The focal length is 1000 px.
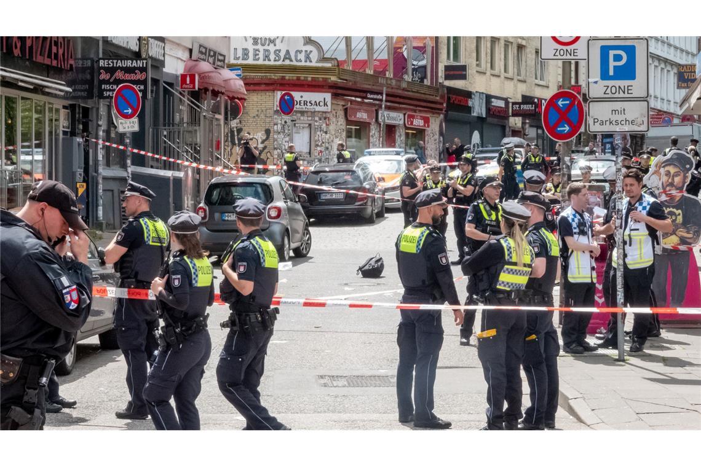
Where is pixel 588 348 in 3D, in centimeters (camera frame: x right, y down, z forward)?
(247, 119, 1034)

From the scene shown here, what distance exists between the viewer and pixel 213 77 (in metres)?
29.0

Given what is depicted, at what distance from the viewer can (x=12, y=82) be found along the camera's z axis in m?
17.8

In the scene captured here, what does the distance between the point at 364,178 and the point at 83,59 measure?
7.80m

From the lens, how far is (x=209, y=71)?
29.1 meters

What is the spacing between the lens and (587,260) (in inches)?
403

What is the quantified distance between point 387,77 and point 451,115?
289 inches

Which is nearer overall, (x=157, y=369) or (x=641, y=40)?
(x=157, y=369)

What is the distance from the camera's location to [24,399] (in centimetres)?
488

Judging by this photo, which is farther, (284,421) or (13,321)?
(284,421)

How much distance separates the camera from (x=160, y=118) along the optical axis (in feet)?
89.7

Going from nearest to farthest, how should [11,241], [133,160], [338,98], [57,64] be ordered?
[11,241] < [57,64] < [133,160] < [338,98]

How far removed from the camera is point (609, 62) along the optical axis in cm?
984

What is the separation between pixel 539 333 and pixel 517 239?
82 centimetres

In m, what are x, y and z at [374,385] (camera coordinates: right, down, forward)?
(0.22, 1.39, 9.10)

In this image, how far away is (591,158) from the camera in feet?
104

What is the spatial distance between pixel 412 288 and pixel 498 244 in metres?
0.86

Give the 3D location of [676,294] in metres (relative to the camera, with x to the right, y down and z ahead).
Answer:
(3.82, 0.71, 11.66)

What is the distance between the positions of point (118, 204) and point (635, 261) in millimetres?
16025

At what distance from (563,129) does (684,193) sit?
3.18 m

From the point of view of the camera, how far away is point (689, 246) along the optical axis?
463 inches

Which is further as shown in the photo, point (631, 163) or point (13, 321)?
point (631, 163)

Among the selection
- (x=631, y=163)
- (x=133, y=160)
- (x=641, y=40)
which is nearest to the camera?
(x=641, y=40)
